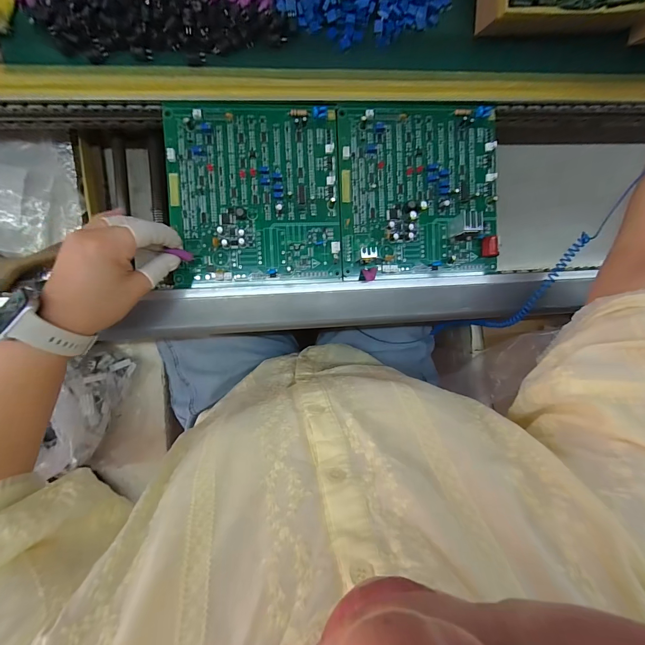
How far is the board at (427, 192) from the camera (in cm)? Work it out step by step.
Edges: (418, 105), (417, 273)
True span ~ 18.4 cm
Apparent span = sqrt((418 - 417)**2 + (273 - 105)**2) = 168 px
Focal length ~ 330 px
Depth = focal length * true span / apparent span = 330 * 18.4 / 168 = 36.1 cm
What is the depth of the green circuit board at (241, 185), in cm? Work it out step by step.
Edges: (250, 105), (250, 281)
True span ~ 18.8 cm
Apparent span = 281 - 105 = 176 px
Depth = focal length * true span / apparent span = 330 * 18.8 / 176 = 35.2 cm
